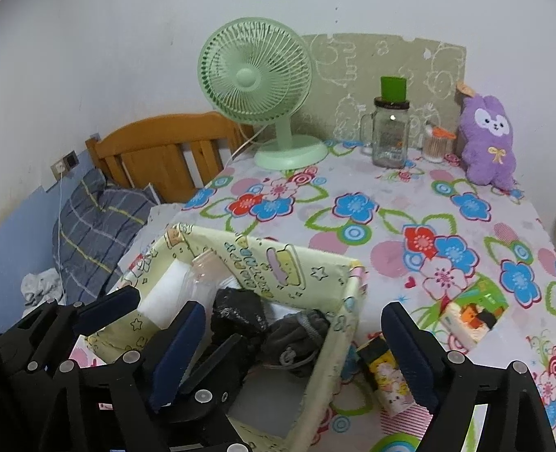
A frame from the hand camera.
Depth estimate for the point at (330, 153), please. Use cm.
56.3 cm
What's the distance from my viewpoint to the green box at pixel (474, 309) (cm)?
19.2 cm
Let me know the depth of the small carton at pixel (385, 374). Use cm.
17.1 cm
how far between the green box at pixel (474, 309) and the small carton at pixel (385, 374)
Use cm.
12.4 cm
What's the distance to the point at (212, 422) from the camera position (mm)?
69 mm
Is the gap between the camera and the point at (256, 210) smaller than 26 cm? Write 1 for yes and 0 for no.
0
